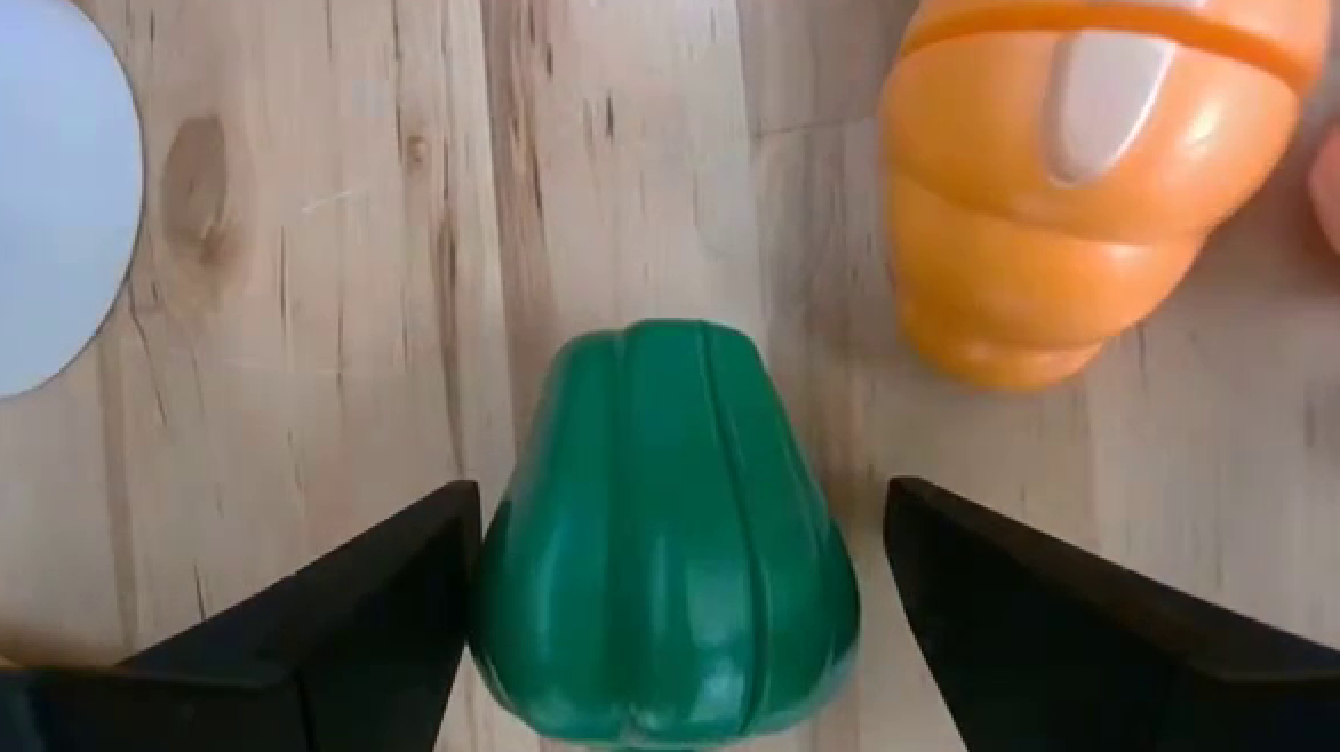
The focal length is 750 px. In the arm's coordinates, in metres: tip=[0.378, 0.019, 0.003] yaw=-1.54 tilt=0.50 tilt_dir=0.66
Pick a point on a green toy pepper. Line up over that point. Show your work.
Green toy pepper: at (666, 620)
Where the gripper would land: (694, 508)
Error right in the image ~ 0.004 m
Error up in the image ~ -0.008 m
Image right, in the arm's axes = (cos(yaw), sin(yaw)) = (cos(-1.54), sin(-1.54)) = (0.031, -1.000)
Image up, in the arm's axes = (-sin(yaw), cos(yaw)) = (1.000, 0.031)
Move = error right * image right + error up * image up = 0.004 * (0.031, -1.000) + (-0.008) * (1.000, 0.031) = (-0.008, -0.004) m
New position = tip + move = (0.378, 0.019) + (-0.008, -0.004) = (0.370, 0.015) m
Length of the move = sqrt((-0.008)**2 + (-0.004)**2) = 0.009 m
Lined up before the move (within 0.02 m)? 0.009 < 0.02, so yes
